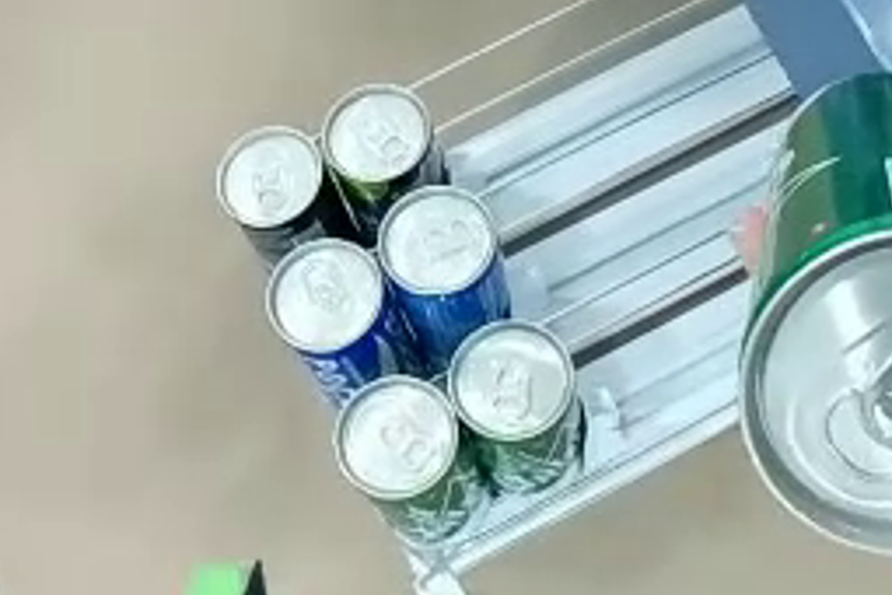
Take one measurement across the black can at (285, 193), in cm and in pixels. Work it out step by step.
True span: about 5.0 cm
Edges: (231, 218), (327, 175)
Span in pixels = sqrt((327 - 231)^2 + (218 - 175)^2) = 105 px
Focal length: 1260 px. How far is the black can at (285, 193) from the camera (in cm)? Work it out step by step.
Depth = focal length * true span / span in pixels = 1260 * 5.0 / 105 = 60.0 cm
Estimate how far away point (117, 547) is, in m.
0.636
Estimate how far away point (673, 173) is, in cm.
70.3
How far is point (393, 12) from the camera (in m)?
0.759
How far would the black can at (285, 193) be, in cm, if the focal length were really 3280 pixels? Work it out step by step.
Depth = focal length * true span / span in pixels = 3280 * 5.0 / 105 = 156.2 cm
